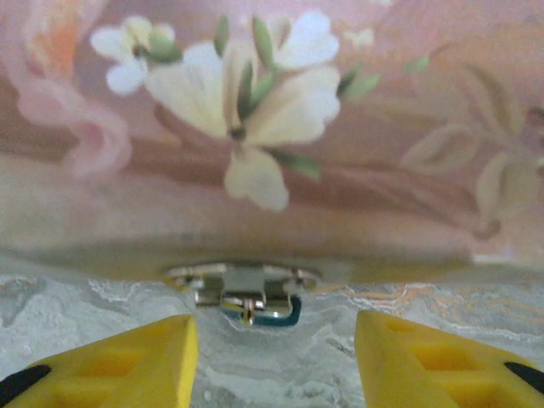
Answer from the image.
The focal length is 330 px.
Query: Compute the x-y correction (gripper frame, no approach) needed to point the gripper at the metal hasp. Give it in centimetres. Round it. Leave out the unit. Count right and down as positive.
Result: 0, -3
